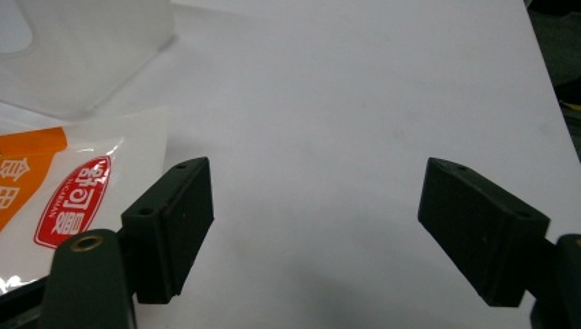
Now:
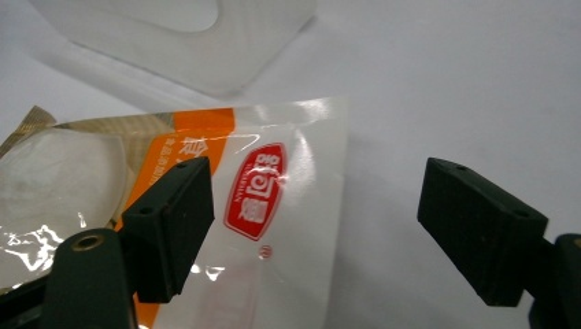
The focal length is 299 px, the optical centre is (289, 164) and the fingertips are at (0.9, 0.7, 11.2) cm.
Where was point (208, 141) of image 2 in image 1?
[32, 162]
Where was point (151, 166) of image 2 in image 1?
out of view
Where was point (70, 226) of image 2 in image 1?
out of view
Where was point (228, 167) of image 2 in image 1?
[50, 184]
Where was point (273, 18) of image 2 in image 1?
[117, 38]
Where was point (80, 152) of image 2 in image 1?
out of view
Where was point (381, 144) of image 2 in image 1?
[223, 149]
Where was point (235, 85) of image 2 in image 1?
[82, 106]
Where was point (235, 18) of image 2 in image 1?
[59, 39]
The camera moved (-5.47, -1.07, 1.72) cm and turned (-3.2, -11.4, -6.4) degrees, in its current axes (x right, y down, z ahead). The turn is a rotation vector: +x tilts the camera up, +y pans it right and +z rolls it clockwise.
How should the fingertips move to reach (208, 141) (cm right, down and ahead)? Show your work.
Same point in image 1: (32, 162)
Lens distortion: small
With the camera's turn undone = (32, 162) rotated by (3.2, 11.4, 6.4) degrees = (123, 125)
Shift in x = 123 − 208 = -85 px
Pixels from centre = 123 − 289 = -166 px
Depth = (focal length × move right − pixels from centre × move ahead) / shift = (299 × (-5.47) − (-166) × 1.72) / (-85) = (-1635.53 − (-285.52)) / (-85) = -1350.01 / (-85) = 15.9 cm
Right of the camera = (x − centre x) × depth / focal length = (208 − 289) × 15.9 / 299 = -4.3 cm
Down from the camera = (y − centre y) × depth / focal length = (141 − 164) × 15.9 / 299 = -1.2 cm
From the fingertips = (right, down, depth) − fingertips = (-4.3, -1.2, 15.9) − (0.9, 0.7, 11.2) = (-5.2, -1.9, 4.7) cm
Between the fingers? no
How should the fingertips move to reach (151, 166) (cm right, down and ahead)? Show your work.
Same point in image 1: out of view, so can't triangulate
Depth ≈ 16.1 cm
Right of the camera = (x − centre x) × depth / focal length = (151 − 289) × 16.1 / 299 = -7.4 cm
Down from the camera = (y − centre y) × depth / focal length = (166 − 164) × 16.1 / 299 = 0.1 cm
From the fingertips = (right, down, depth) − fingertips = (-7.4, 0.1, 16.1) − (0.9, 0.7, 11.2) = (-8.3, -0.6, 4.9) cm
Between the fingers? no
